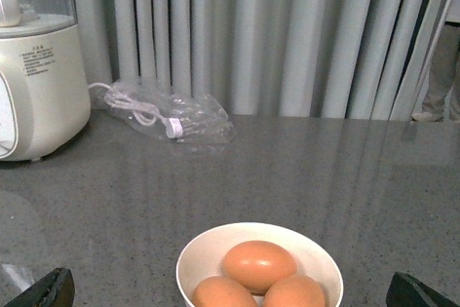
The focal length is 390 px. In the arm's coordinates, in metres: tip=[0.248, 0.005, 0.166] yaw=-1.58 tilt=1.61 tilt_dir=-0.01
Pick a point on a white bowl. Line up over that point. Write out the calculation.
White bowl: at (202, 256)
Going straight down, the gripper lands: below the picture
Offset right in the picture ~ -0.006 m
Offset up in the picture ~ 0.174 m
Picture right, in the arm's axes = (cos(yaw), sin(yaw)) = (cos(-1.58), sin(-1.58)) = (-0.009, -1.000)
Picture up, in the arm's axes = (-sin(yaw), cos(yaw)) = (1.000, -0.009)
Move = offset right * picture right + offset up * picture up = -0.006 * (-0.009, -1.000) + 0.174 * (1.000, -0.009) = (0.174, 0.004) m
Target = tip + move = (0.248, 0.005) + (0.174, 0.004) = (0.422, 0.009) m
Length of the move = sqrt(0.174**2 + 0.004**2) = 0.174 m
Lined up to begin with (within 0.02 m)? 0.174 >= 0.02, so no
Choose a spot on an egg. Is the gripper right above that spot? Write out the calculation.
Egg: at (218, 295)
Going straight down, the gripper lands: below the picture
Offset right in the picture ~ 0.006 m
Offset up in the picture ~ 0.126 m
Picture right, in the arm's axes = (cos(yaw), sin(yaw)) = (cos(-1.58), sin(-1.58)) = (-0.009, -1.000)
Picture up, in the arm's axes = (-sin(yaw), cos(yaw)) = (1.000, -0.009)
Move = offset right * picture right + offset up * picture up = 0.006 * (-0.009, -1.000) + 0.126 * (1.000, -0.009) = (0.126, -0.007) m
Target = tip + move = (0.248, 0.005) + (0.126, -0.007) = (0.374, -0.002) m
Length of the move = sqrt(0.126**2 + (-0.007)**2) = 0.126 m
Lined up (within 0.02 m)? 0.126 >= 0.02, so no
